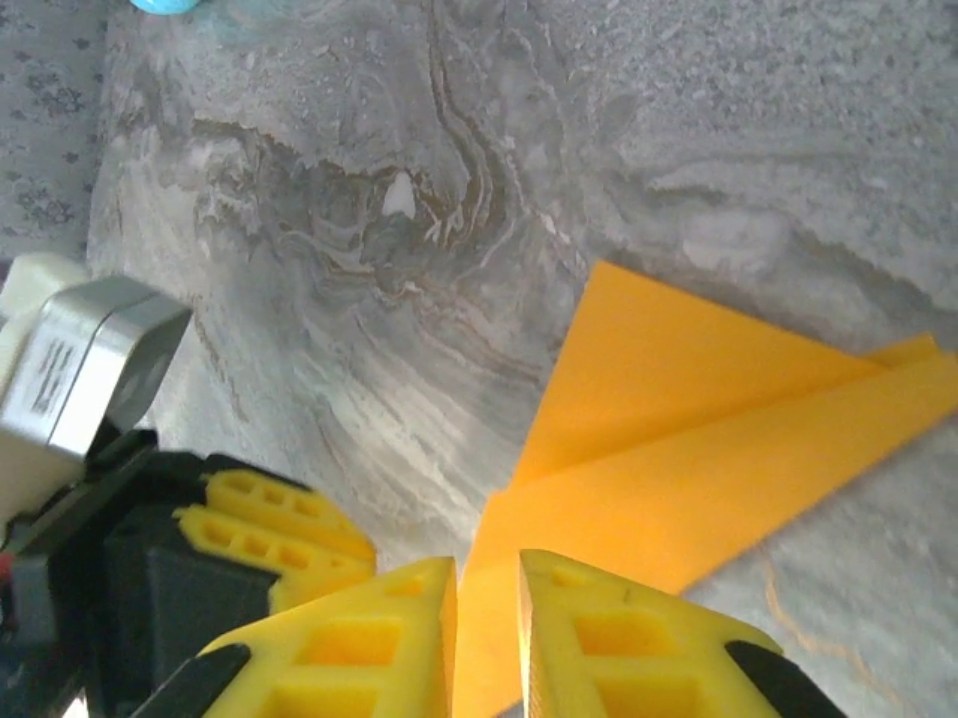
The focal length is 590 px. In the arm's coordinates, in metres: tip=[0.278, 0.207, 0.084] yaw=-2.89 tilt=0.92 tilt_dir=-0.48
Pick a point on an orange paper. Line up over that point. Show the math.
Orange paper: pixel (704, 421)
Going straight down, the gripper lands at: (681, 525)
Error right in the picture ≈ 0.006 m
Error up in the picture ≈ 0.024 m
Picture right, in the arm's axes = (cos(yaw), sin(yaw)) = (cos(-2.89), sin(-2.89)) = (-0.969, -0.249)
Picture up, in the arm's axes = (-sin(yaw), cos(yaw)) = (0.249, -0.969)
Move = error right × picture right + error up × picture up = 0.006 × (-0.969, -0.249) + 0.024 × (0.249, -0.969) = (0.000, -0.025) m
Goal = tip + move = (0.278, 0.207) + (0.000, -0.025) = (0.278, 0.182) m
Length of the move = √(0.000² + (-0.025)²) = 0.025 m
Lined up to begin with (within 0.02 m)? 0.025 ≥ 0.02, so no
